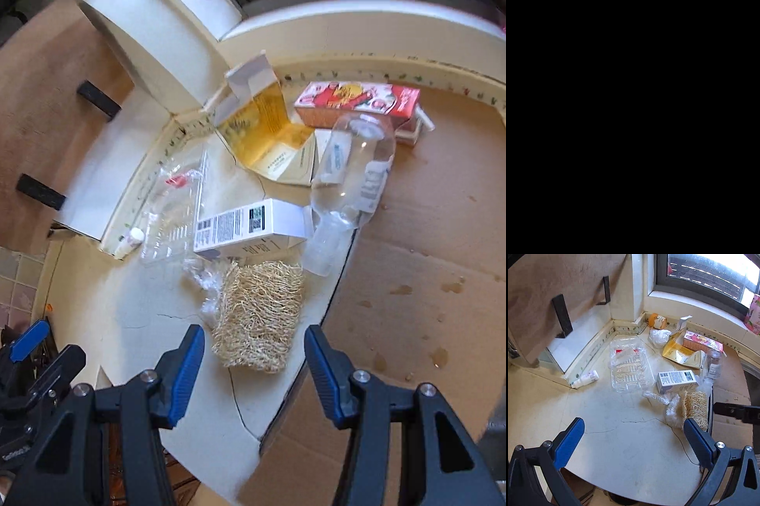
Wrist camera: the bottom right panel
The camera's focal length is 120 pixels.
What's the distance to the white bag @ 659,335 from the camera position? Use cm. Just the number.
34
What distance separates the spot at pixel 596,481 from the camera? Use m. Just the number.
0.16
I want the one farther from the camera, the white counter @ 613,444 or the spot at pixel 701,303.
spot at pixel 701,303
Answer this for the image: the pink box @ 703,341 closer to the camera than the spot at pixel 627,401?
No
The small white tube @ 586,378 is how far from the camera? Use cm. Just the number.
27
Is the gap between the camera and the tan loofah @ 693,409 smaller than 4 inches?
No
